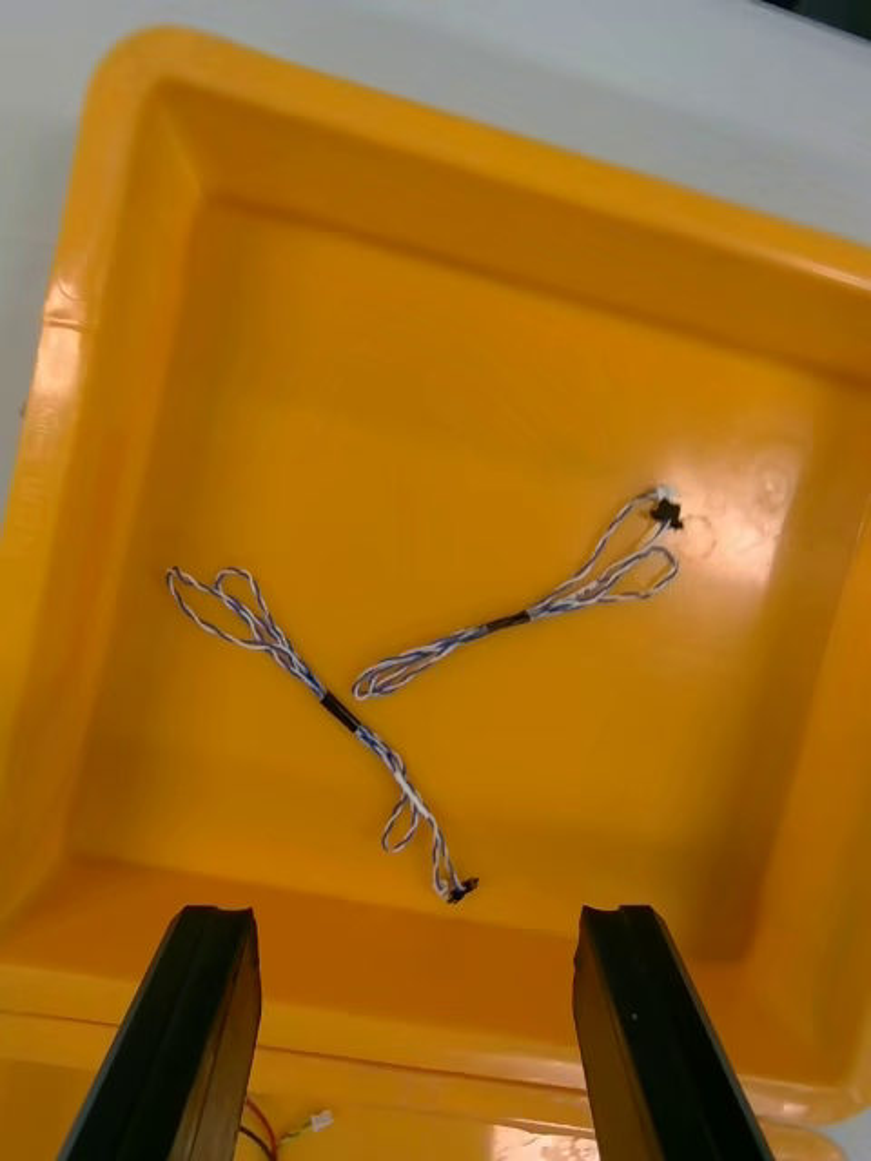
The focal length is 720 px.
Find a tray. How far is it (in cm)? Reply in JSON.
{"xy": [385, 372], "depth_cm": 28.5}
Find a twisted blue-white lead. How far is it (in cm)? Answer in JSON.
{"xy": [661, 505], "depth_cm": 30.0}
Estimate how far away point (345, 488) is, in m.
0.286
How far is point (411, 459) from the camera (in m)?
0.288
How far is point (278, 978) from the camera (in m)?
0.247
